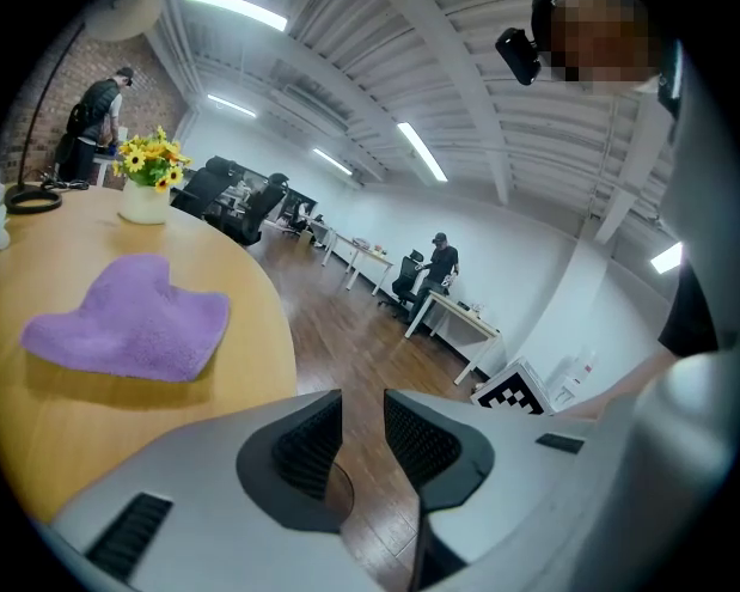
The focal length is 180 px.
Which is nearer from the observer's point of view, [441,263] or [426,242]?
[441,263]

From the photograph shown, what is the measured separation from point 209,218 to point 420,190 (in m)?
3.793

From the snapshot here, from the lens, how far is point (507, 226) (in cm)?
239.3

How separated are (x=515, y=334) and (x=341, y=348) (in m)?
2.477

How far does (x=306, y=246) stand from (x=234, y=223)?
3299 mm

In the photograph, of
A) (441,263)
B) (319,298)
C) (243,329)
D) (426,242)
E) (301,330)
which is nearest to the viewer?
(243,329)

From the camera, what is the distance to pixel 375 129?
2.295 m

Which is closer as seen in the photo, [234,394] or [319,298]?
[234,394]

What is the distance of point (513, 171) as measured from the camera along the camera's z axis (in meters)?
1.954

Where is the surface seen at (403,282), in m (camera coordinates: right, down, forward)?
(0.578, -0.228, 3.087)

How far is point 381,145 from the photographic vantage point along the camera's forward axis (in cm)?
311.6

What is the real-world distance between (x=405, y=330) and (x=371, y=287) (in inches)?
66.60

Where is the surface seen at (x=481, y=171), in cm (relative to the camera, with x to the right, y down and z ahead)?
(187.2, -208.3, 241.2)

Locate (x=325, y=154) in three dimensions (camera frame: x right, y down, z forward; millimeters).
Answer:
(-1025, -3336, 3558)

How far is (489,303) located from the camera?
8.258ft

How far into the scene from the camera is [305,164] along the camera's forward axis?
4.203 meters

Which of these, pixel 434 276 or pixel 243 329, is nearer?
pixel 243 329

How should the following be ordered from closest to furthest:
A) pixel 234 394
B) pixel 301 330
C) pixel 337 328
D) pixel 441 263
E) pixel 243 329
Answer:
pixel 234 394 < pixel 243 329 < pixel 301 330 < pixel 337 328 < pixel 441 263

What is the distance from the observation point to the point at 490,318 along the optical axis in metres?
2.478

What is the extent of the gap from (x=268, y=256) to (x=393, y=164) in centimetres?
351.2

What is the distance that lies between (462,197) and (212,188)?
367.3 centimetres

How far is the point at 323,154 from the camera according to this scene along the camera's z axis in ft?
11.646

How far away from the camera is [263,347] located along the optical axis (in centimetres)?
17.0
